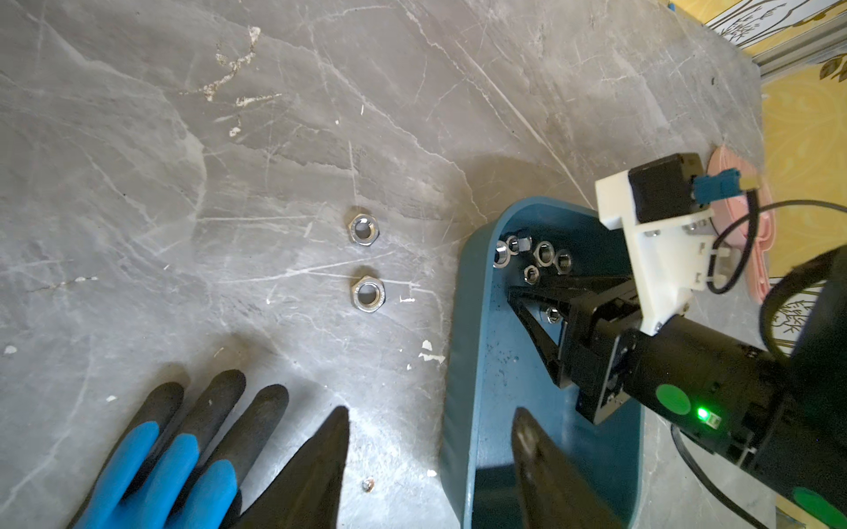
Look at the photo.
Along the gripper's pointing direction, the shallow teal plastic storage box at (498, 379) lies ahead of the fingertips by 13 cm.
Counting only the direction the gripper points, the small nut at (545, 252) is ahead of the jaw tips by 19 cm.
Seen from the wrist camera, the shallow teal plastic storage box is offset from the fingertips by 7 cm to the right.
To line the gripper up with the small nut at (545, 252), it needs to move 11 cm to the right.
